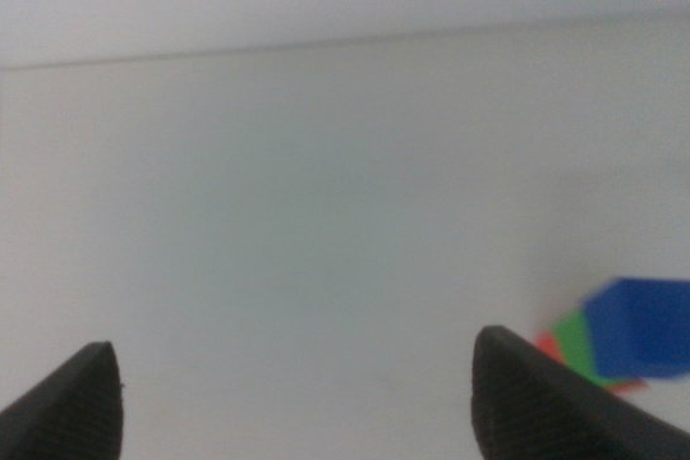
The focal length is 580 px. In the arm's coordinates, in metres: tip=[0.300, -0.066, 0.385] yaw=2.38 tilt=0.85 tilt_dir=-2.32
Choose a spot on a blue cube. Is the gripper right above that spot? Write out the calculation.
Blue cube: at (645, 327)
Where the gripper would land: below the picture
Gap right in the picture ~ 0.192 m
Gap up in the picture ~ 0.064 m
Picture right, in the arm's axes = (cos(yaw), sin(yaw)) = (cos(2.38), sin(2.38)) = (-0.724, 0.690)
Picture up, in the arm's axes = (-sin(yaw), cos(yaw)) = (-0.690, -0.724)
Move = gap right * picture right + gap up * picture up = 0.192 * (-0.724, 0.690) + 0.064 * (-0.690, -0.724) = (-0.183, 0.086) m
New position = tip + move = (0.300, -0.066) + (-0.183, 0.086) = (0.117, 0.020) m
Length of the move = sqrt((-0.183)**2 + 0.086**2) = 0.202 m
Lined up (within 0.02 m)? 0.202 >= 0.02, so no
